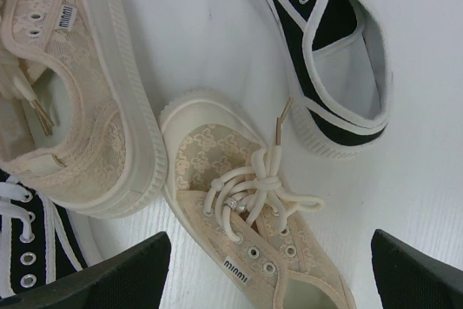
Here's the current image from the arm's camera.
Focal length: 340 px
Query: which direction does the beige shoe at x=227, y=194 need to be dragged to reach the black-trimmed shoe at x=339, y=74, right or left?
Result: right
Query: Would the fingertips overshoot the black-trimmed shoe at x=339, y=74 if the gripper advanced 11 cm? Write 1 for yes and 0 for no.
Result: 0
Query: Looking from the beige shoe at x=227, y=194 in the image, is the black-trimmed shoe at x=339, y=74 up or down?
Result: up
